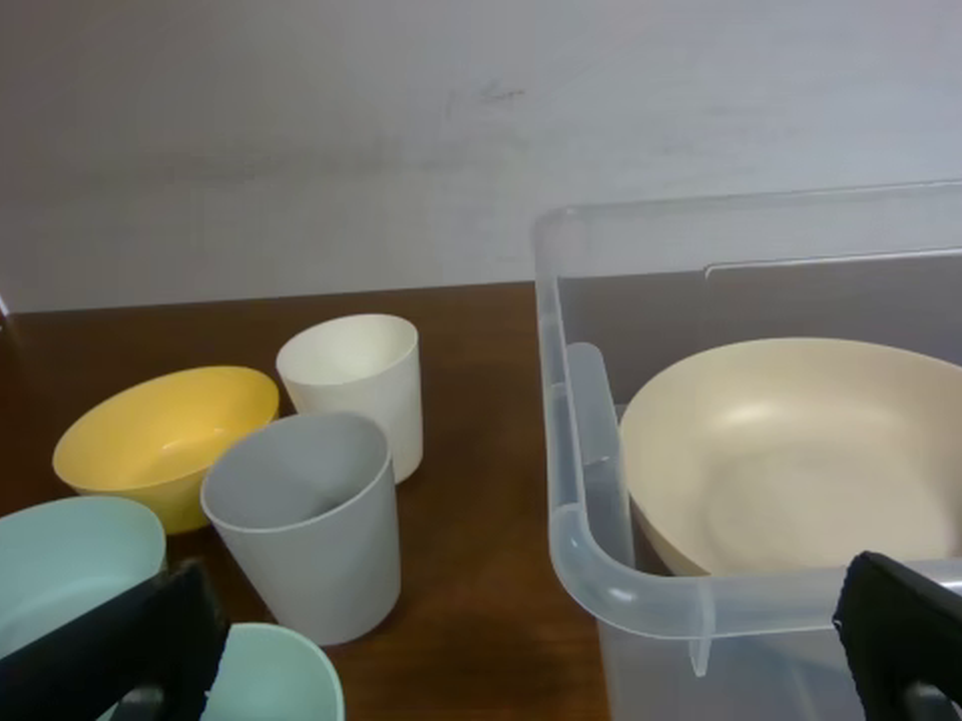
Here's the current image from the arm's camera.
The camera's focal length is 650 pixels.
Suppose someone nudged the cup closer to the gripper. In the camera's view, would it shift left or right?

Right

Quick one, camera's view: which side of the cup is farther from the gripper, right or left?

Left

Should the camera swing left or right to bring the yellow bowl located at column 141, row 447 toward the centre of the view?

Left

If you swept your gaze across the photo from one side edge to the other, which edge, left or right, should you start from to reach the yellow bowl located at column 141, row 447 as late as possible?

Right

